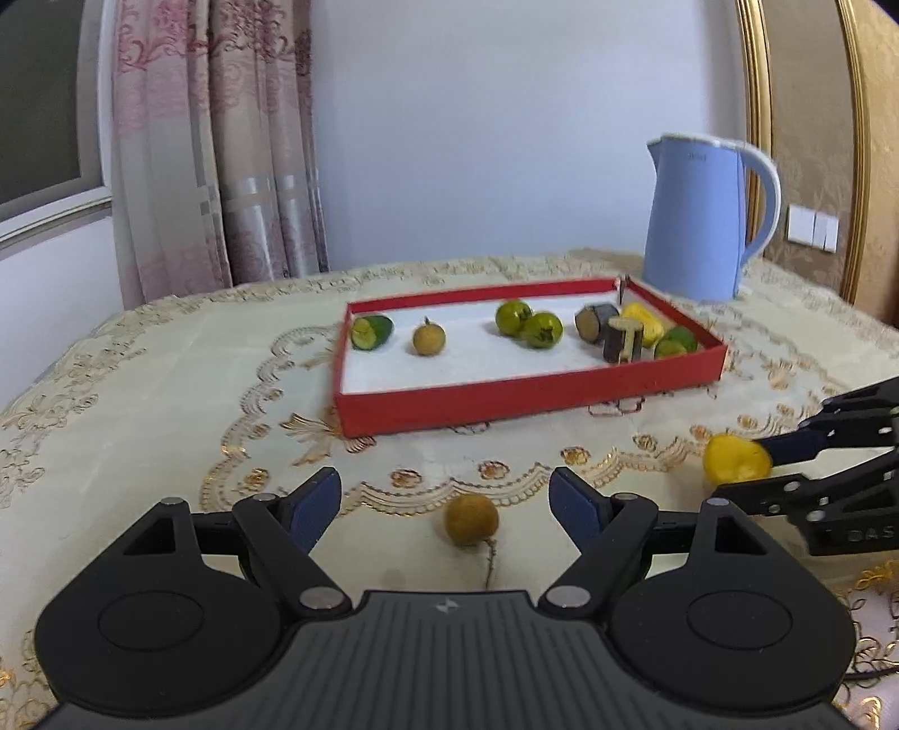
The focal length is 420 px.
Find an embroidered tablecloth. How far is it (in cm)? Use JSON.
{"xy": [141, 405], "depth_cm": 32.3}
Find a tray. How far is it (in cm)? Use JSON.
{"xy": [506, 396], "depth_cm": 27.9}
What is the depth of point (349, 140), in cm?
116.2
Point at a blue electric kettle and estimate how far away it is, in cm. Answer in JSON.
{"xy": [703, 219], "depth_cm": 46.4}
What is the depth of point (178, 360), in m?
0.402
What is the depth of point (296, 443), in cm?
27.5
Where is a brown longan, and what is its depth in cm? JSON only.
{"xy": [471, 520], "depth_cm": 19.4}
